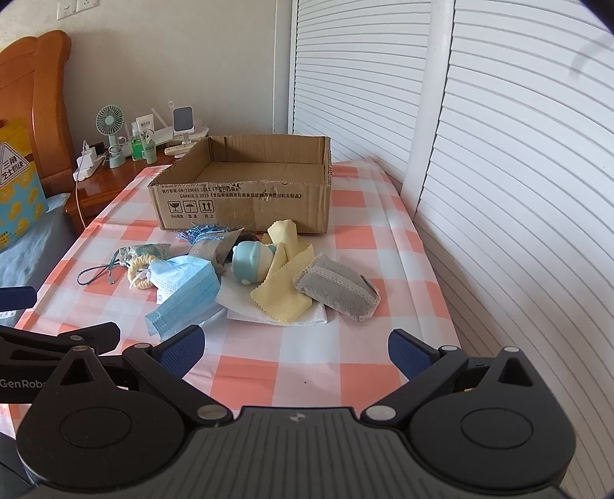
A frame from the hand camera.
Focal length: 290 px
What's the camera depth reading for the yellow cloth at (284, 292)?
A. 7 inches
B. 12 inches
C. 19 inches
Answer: B
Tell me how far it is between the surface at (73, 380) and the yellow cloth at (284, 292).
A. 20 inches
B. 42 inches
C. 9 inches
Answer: C
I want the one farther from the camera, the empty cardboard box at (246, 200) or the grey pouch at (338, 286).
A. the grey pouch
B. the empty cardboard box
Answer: B
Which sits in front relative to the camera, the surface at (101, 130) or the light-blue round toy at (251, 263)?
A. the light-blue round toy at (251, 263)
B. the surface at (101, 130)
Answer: A
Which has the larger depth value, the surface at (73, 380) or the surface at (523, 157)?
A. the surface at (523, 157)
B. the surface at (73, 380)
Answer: A
